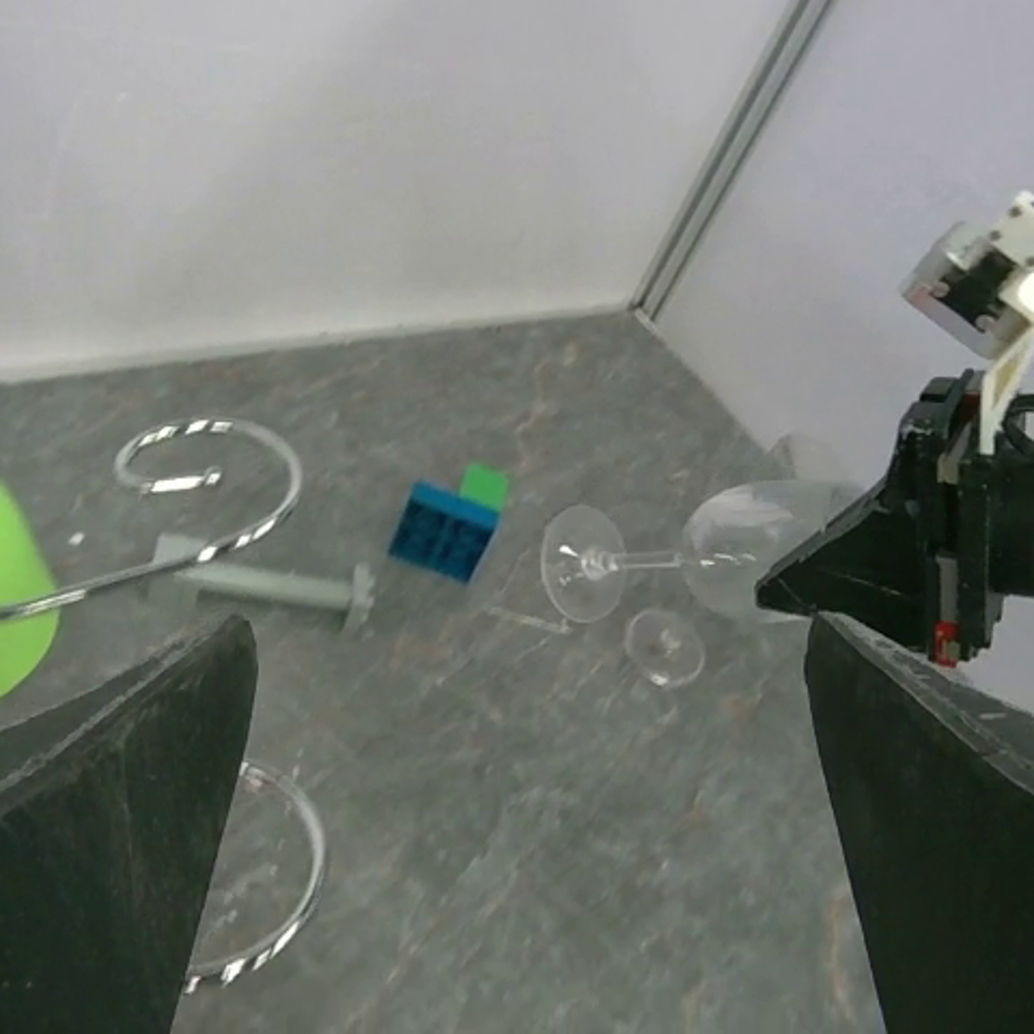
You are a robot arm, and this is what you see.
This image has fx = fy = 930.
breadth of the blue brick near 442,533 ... 0.062 metres.
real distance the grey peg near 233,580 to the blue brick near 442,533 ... 0.145 metres.
